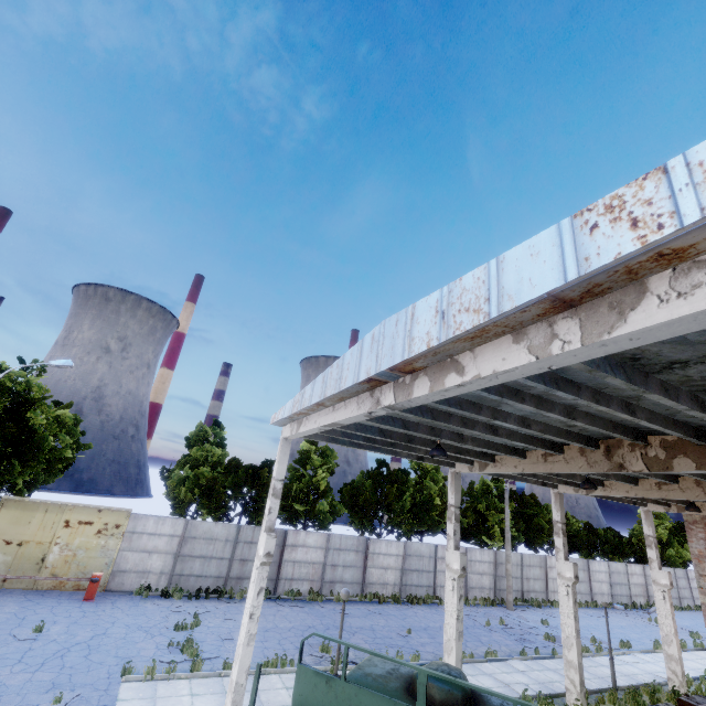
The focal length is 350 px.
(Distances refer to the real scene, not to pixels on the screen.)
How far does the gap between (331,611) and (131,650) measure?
1087 cm

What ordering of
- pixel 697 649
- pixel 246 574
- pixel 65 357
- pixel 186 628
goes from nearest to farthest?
pixel 186 628 → pixel 246 574 → pixel 697 649 → pixel 65 357

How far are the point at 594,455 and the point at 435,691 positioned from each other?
23.9ft

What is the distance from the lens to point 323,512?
26.9 metres

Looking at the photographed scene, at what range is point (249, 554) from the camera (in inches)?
846

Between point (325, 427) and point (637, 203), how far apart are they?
716 cm

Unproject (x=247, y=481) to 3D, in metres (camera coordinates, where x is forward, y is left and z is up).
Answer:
(24.56, 7.33, -8.94)

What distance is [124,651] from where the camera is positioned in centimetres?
1267

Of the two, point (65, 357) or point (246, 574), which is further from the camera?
point (65, 357)

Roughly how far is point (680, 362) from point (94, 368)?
3700 inches

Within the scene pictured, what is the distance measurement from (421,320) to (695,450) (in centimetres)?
743

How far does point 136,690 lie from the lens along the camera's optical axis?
10570 mm

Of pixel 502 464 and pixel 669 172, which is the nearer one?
pixel 669 172

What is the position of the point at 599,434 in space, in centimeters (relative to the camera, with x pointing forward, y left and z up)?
(903, -631, -207)

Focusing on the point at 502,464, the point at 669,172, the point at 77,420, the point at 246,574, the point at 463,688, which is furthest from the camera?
the point at 77,420

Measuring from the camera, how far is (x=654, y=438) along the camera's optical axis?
327 inches

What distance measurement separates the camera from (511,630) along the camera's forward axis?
70.6 feet

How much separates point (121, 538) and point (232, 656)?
32.5 ft

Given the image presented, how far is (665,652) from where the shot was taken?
16500 millimetres

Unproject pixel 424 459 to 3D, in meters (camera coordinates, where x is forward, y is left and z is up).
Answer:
(13.37, -2.69, -4.03)

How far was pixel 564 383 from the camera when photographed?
19.1 ft

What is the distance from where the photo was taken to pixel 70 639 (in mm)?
12969

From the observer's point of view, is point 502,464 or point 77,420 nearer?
point 502,464
